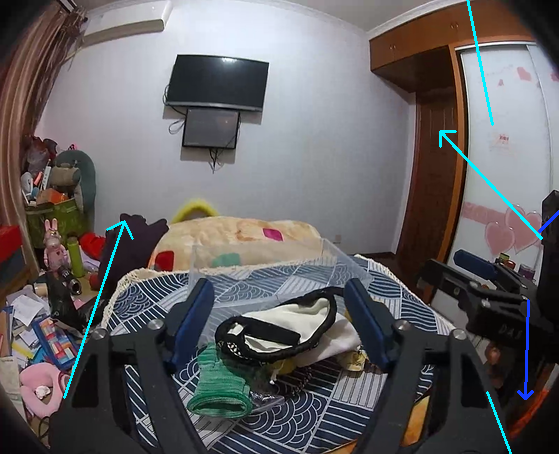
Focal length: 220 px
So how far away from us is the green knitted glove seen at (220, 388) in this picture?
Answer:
14.3 cm
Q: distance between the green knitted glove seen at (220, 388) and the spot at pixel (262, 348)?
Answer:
5.6 cm
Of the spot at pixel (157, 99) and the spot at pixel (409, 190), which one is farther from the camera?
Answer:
the spot at pixel (409, 190)
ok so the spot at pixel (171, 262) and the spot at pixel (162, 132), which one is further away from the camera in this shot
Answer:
the spot at pixel (162, 132)
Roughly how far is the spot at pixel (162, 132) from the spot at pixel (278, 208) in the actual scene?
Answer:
111.9 cm
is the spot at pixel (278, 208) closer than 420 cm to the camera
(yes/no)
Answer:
yes
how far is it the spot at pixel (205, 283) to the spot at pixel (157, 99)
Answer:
171.8 cm
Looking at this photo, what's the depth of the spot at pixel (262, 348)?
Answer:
17.2 cm
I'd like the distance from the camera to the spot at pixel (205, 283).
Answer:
10.6 cm
